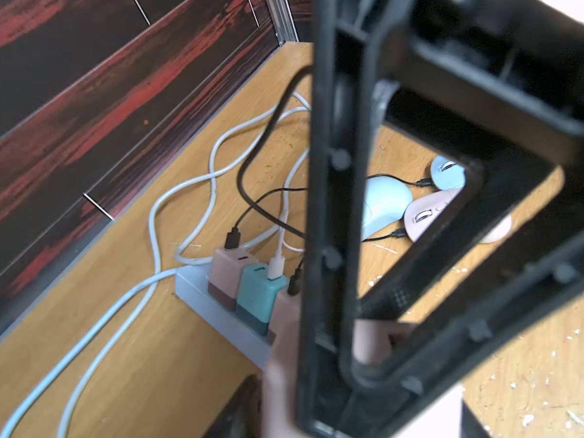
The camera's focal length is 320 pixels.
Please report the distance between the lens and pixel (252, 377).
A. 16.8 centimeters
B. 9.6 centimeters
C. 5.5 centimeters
B
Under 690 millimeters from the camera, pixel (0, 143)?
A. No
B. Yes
B
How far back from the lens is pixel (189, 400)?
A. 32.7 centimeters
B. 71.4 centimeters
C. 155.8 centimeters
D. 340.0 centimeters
A
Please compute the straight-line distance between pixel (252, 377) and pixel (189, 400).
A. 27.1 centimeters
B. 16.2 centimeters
A
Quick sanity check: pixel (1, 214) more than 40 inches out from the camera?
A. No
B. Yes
A
